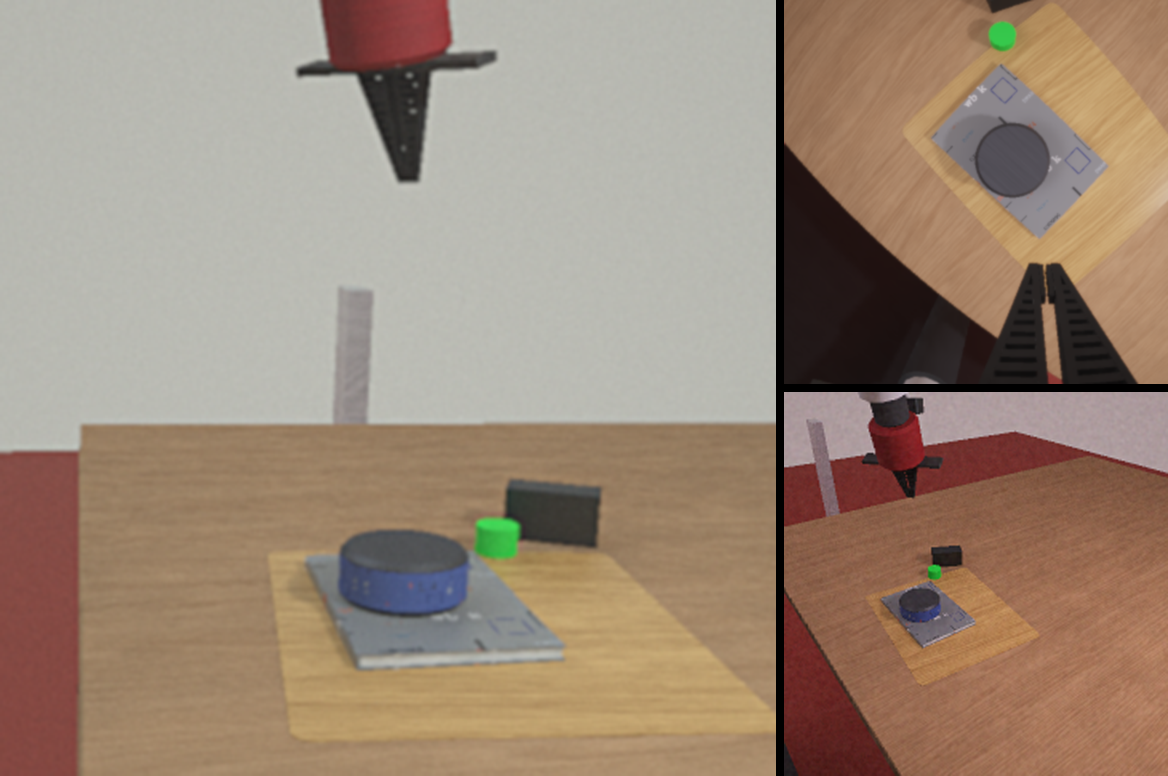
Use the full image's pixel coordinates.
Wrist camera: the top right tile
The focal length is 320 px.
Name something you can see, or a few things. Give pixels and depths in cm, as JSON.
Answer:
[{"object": "can", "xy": [1012, 160], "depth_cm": 34.8}, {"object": "cylinder", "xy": [1002, 36], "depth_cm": 35.0}, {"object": "book", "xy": [1028, 109], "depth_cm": 37.2}]

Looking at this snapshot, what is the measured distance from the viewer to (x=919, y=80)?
15.42 inches

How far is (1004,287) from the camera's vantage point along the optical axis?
0.415m

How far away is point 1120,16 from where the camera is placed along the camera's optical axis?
1.148 ft

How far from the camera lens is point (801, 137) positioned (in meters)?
0.421

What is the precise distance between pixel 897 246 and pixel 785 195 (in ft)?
1.910

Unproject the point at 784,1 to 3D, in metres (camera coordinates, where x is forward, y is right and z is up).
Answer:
(0.398, -0.332, 0.308)

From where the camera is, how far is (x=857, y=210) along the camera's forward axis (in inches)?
16.69

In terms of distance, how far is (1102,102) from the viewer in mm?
369

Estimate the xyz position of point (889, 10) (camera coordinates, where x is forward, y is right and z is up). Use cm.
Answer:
(38.3, -12.8, 25.0)

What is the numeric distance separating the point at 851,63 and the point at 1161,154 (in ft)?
1.457

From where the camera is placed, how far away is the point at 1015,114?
37.5 cm

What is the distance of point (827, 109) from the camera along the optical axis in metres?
0.411
